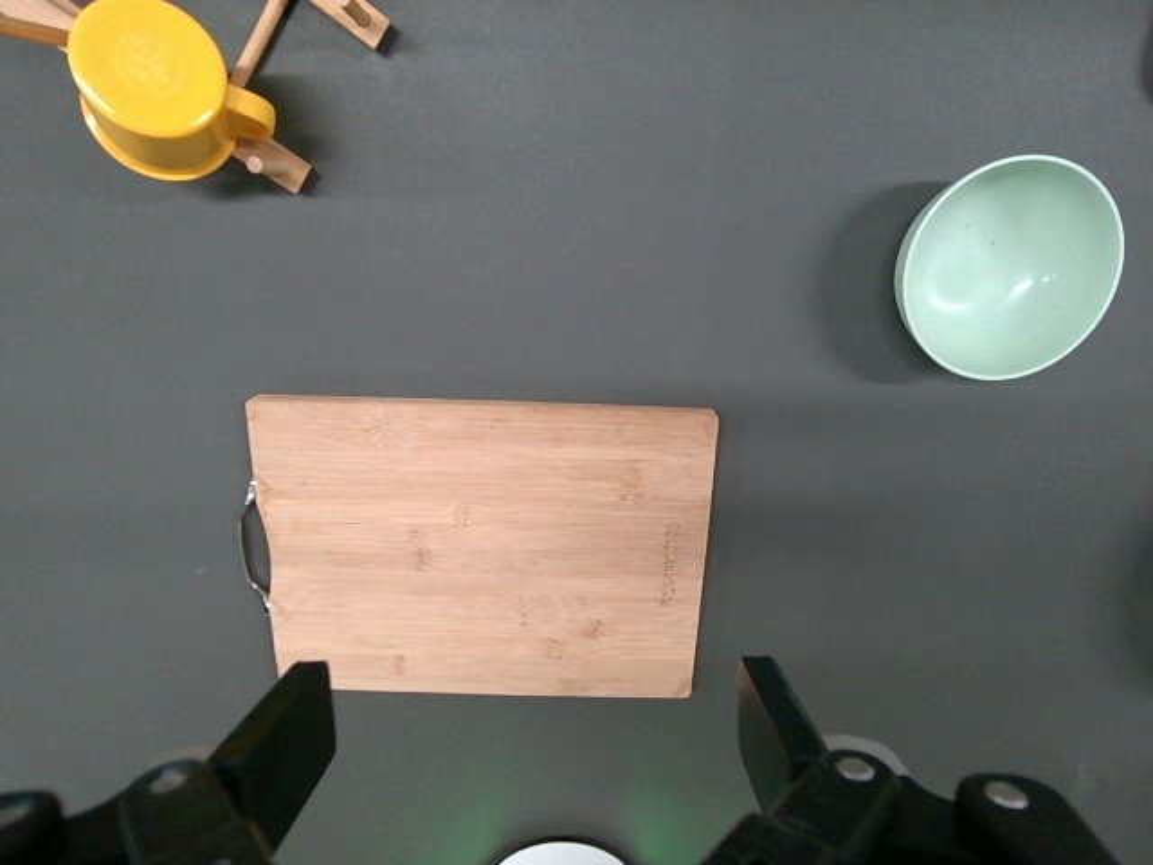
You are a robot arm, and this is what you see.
**The mint-green bowl at column 1011, row 260 or the wooden cutting board at column 465, row 548, which one is longer in real life?**
The wooden cutting board

**Pick the wooden cutting board at column 465, row 548 as your reference: is the yellow cup to the left or to the right in the frame?**
Left

**Judging by the image, which way, down or up, should the yellow cup go to reach the wooden cutting board at column 465, row 548?**
Down

**What is the camera-frame offset (left/right, up/down, forward/back) of the wooden cutting board at column 465, row 548 relative to the mint-green bowl at column 1011, row 260? No need to be exact.**
Left: 371 mm; down: 200 mm; forward: 58 mm

**Is the yellow cup closer to the camera than the wooden cutting board at column 465, row 548? Answer closer if so, farther if not.**
Closer

